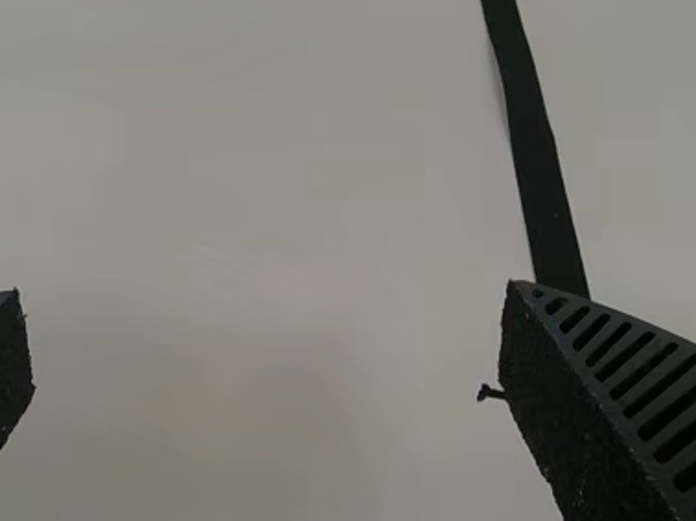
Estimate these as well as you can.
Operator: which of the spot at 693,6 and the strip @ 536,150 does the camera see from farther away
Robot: the spot at 693,6
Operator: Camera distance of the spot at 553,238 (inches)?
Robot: around 14.8 inches
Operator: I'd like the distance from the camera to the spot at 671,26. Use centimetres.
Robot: around 50.6 centimetres
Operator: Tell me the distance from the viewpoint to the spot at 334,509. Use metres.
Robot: around 0.277 metres
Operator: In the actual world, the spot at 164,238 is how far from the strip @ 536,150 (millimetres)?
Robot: around 212 millimetres
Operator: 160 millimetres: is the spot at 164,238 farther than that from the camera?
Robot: yes
